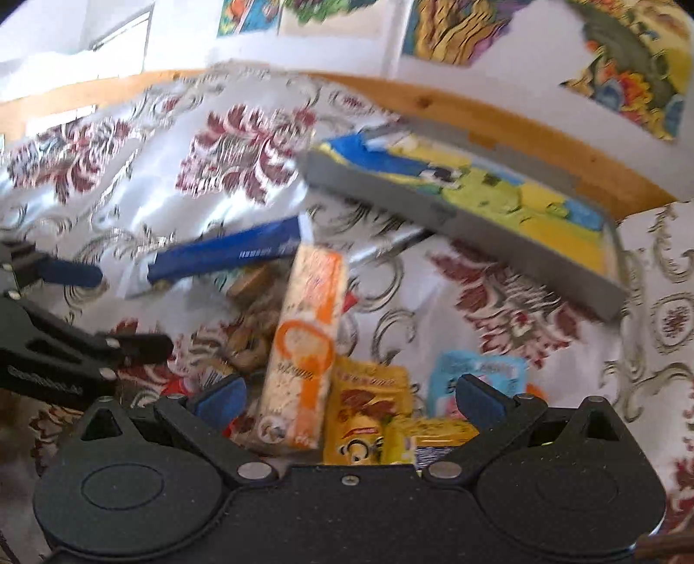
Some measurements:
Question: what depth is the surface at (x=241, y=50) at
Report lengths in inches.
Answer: ~24.2 inches

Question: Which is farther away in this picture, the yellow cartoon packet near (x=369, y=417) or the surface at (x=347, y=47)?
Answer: the surface at (x=347, y=47)

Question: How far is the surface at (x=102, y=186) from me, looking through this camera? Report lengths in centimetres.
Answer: ~28.3 centimetres

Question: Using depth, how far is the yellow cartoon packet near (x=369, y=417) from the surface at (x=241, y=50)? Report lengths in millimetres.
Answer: ~878 millimetres

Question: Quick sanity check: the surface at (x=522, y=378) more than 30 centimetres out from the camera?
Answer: no

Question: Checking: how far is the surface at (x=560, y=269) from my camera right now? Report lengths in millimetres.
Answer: ~227 millimetres

